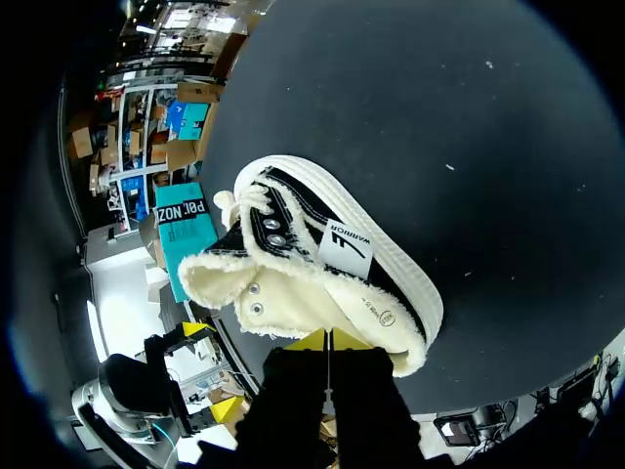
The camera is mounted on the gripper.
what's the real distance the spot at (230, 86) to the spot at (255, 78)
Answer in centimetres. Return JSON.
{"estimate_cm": 12.7}
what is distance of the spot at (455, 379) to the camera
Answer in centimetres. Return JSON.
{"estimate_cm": 13.5}
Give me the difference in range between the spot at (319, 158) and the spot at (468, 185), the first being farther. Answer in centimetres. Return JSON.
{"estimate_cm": 8.2}
